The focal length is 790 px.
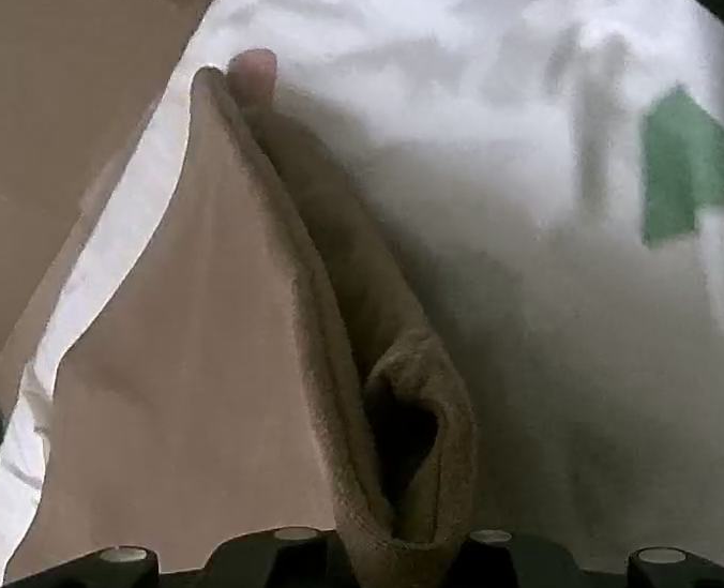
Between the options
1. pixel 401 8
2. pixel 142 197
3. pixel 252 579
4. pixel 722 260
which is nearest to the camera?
pixel 252 579

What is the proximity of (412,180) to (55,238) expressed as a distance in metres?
0.446

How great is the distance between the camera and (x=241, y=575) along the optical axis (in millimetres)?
81

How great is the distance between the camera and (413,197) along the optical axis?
0.845 feet

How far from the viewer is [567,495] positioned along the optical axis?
0.186m

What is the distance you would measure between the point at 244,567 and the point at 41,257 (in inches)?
24.06

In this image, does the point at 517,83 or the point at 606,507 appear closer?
the point at 606,507

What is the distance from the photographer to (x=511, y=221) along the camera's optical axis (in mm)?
219

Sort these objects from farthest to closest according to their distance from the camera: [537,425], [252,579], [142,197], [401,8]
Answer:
[142,197]
[401,8]
[537,425]
[252,579]

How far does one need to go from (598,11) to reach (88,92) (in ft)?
1.256

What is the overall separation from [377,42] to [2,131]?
333mm

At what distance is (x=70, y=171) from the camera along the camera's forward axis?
0.554m

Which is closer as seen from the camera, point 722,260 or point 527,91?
point 722,260

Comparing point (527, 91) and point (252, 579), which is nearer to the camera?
point (252, 579)

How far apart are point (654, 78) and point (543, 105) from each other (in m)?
0.038

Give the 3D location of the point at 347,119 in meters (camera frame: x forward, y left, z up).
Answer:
(0.297, 0.006, 0.066)

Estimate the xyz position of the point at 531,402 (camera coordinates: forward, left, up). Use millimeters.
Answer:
(201, -44, -28)

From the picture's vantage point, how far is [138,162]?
469mm

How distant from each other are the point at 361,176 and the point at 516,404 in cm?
11.3

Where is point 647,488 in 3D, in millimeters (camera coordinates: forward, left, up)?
(170, -65, -45)

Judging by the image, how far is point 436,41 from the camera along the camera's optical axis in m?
0.260

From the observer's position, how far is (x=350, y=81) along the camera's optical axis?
298mm

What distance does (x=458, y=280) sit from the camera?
0.764ft
